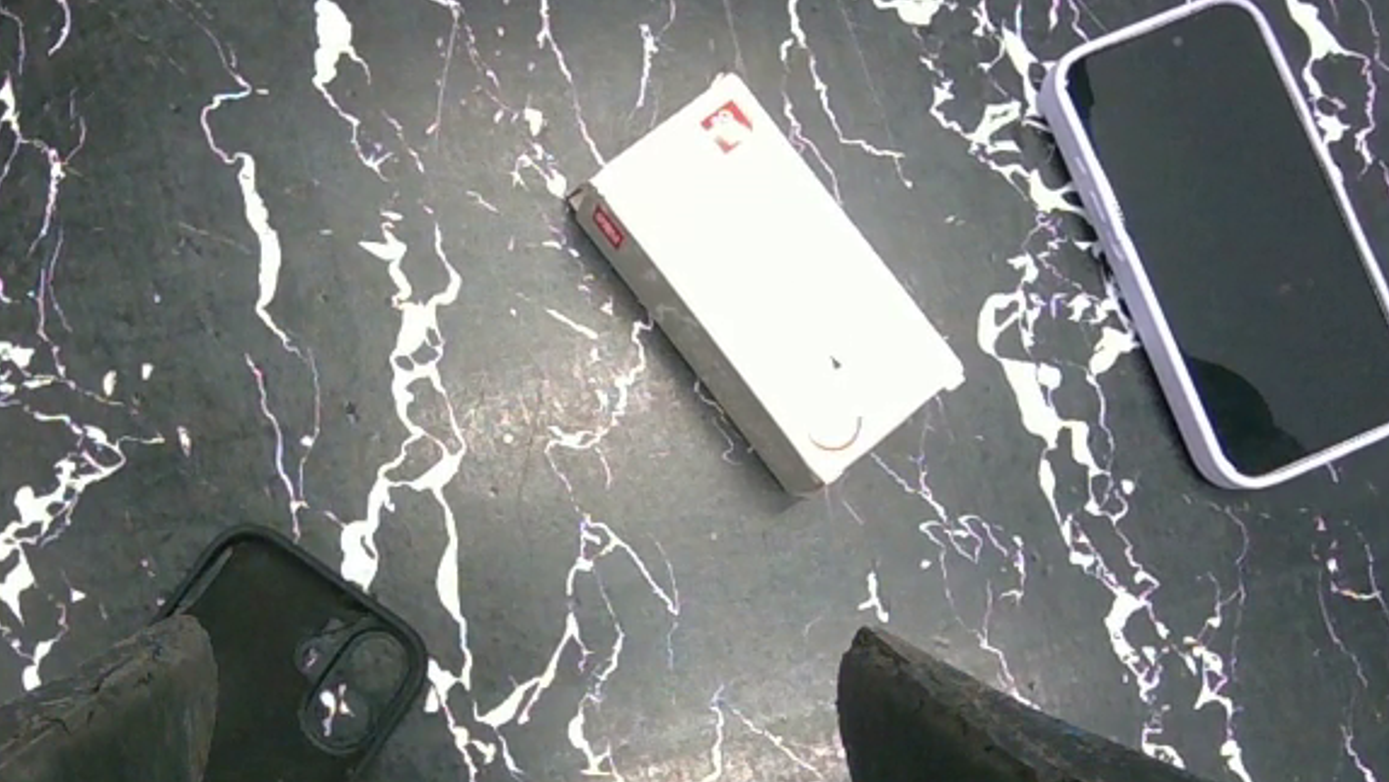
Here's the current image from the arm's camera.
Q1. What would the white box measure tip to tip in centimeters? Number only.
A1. 10.9

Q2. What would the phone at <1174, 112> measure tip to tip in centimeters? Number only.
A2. 15.0

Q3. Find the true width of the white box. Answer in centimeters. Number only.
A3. 5.9

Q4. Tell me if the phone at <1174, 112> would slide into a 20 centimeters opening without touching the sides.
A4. yes

